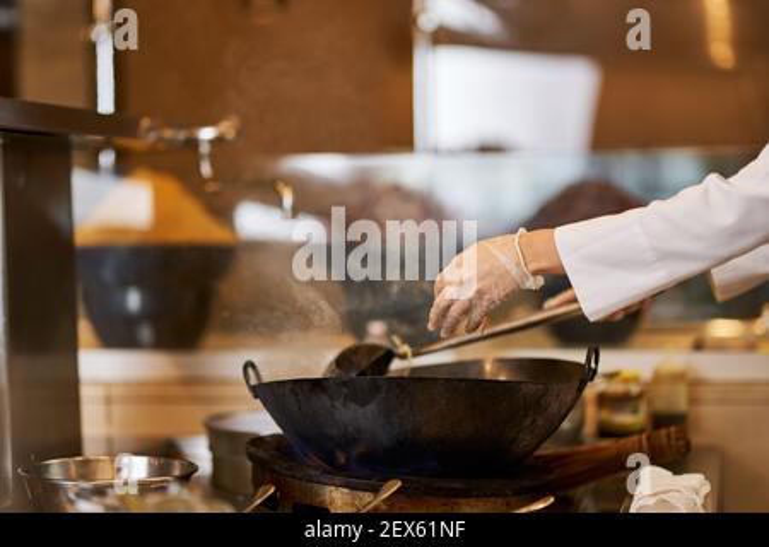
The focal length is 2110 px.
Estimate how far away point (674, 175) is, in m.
5.24
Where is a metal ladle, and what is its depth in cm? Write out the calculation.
Location: (400, 351)
Endpoints: (325, 371), (581, 310)
Apparent size = sqrt((581 - 325)^2 + (371 - 310)^2) = 263 px
True size ≈ 36.8 cm
Distance = focal length * true size / apparent size = 2110 * 36.8 / 263 = 295.2 cm
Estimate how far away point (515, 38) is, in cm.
550.7
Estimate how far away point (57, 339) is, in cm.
306.1
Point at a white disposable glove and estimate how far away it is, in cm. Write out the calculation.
Location: (479, 284)
Endpoints: (429, 327), (522, 231)
Apparent size = sqrt((522 - 429)^2 + (327 - 231)^2) = 134 px
True size ≈ 16.5 cm
Distance = focal length * true size / apparent size = 2110 * 16.5 / 134 = 259.8 cm
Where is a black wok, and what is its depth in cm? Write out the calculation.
Location: (428, 414)
Endpoints: (281, 424), (575, 404)
Apparent size = sqrt((575 - 281)^2 + (424 - 404)^2) = 295 px
True size ≈ 36.6 cm
Distance = focal length * true size / apparent size = 2110 * 36.6 / 295 = 261.8 cm
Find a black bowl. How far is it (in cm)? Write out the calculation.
Location: (151, 293)
Endpoints: (82, 298), (216, 284)
Apparent size = sqrt((216 - 82)^2 + (298 - 284)^2) = 135 px
True size ≈ 25.5 cm
Distance = focal length * true size / apparent size = 2110 * 25.5 / 135 = 398.6 cm
